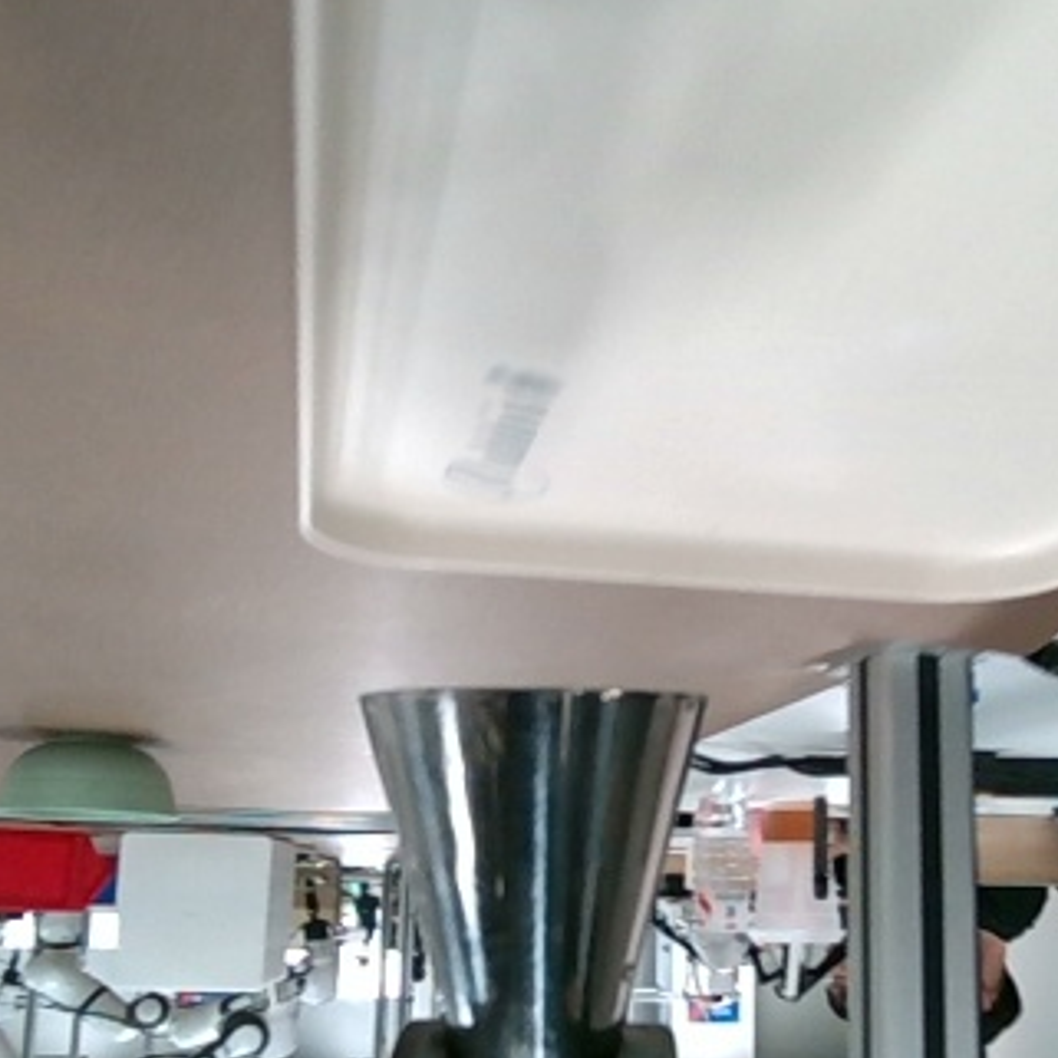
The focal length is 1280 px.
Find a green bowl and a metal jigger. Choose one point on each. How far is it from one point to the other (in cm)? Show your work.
Green bowl: pixel (93, 779), depth ≈ 93.3 cm
Metal jigger: pixel (532, 795), depth ≈ 13.0 cm
Difference across the image ≈ 37.9 cm
Depth difference = 93.3 - 13.0 = 80.3 cm
Straight-line distance = sqrt(difference across the image^2 + depth difference^2) = sqrt(37.9^2 + 80.3^2) = 88.8 cm
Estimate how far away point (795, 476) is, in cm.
32.6
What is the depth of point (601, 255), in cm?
21.4
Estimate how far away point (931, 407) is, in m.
0.279
